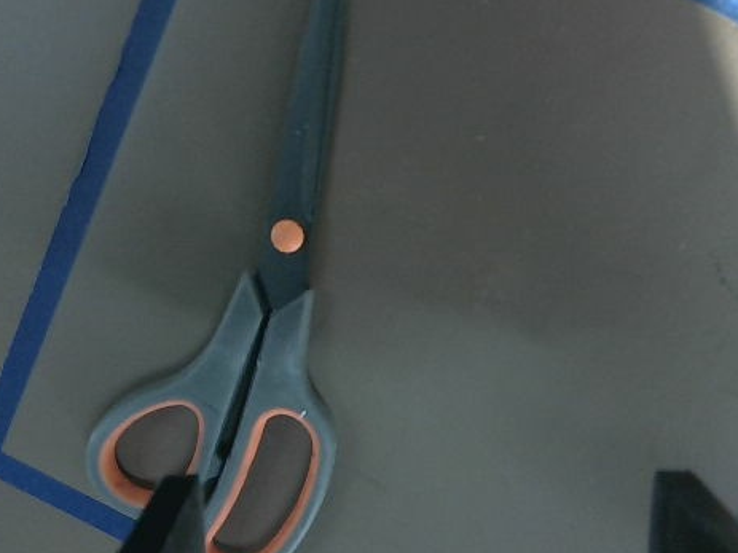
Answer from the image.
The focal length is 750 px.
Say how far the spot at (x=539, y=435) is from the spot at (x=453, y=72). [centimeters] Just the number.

11.5

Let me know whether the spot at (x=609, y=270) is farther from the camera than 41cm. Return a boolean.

false

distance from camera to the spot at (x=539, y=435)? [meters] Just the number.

0.235

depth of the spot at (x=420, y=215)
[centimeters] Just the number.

22.7

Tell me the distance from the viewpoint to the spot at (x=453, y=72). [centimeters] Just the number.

21.8

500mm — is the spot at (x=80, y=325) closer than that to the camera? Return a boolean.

true

